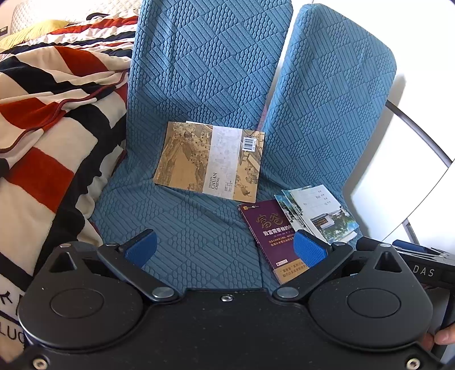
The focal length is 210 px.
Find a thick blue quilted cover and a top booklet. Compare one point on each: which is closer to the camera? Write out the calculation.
Thick blue quilted cover: at (206, 58), depth ≈ 46.9 cm
Top booklet: at (217, 161), depth ≈ 57.9 cm
Depths: 46.9 < 57.9
Closer to the camera: thick blue quilted cover
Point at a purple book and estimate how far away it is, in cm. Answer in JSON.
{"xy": [270, 228], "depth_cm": 50.1}
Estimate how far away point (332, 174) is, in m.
0.653
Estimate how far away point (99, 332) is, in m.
0.037
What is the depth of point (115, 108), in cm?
51.9
